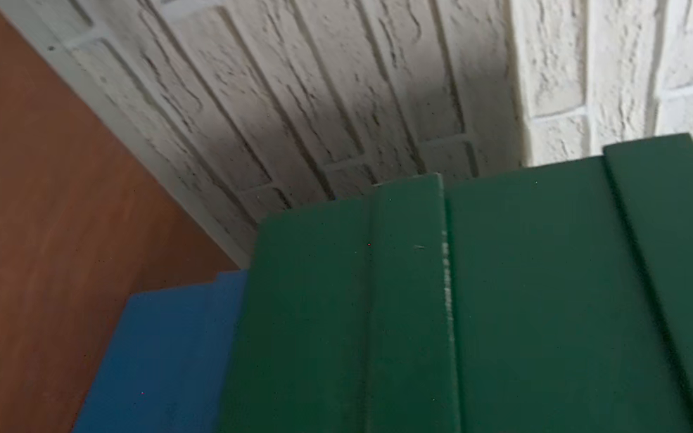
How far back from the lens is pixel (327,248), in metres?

0.265 metres

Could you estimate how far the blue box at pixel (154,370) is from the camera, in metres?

0.287 metres

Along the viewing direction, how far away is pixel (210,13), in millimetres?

309 millimetres

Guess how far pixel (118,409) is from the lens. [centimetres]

28.2 centimetres

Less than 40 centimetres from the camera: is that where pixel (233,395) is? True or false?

true

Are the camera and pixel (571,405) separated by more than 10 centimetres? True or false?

true

